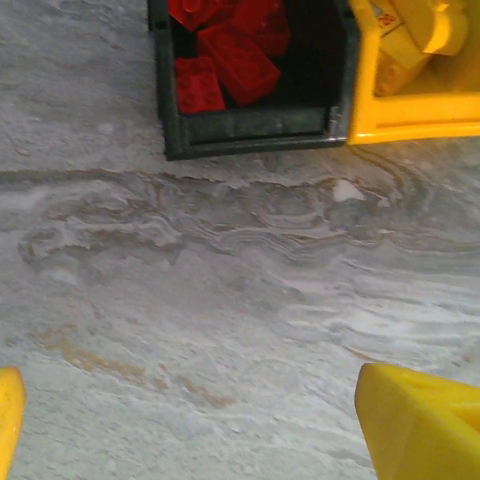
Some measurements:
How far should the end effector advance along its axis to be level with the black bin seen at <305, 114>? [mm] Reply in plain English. Roughly 190 millimeters ahead of the tips.
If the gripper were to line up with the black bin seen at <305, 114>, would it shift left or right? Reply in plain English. Right, I think.
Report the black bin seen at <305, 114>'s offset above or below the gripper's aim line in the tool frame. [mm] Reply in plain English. In the gripper frame, the vertical correction needed to align with the black bin seen at <305, 114> is 37 millimeters up.
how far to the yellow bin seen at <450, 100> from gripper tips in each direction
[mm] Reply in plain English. The fingertips need to go 170 millimeters right, 45 millimeters up and 200 millimeters forward.
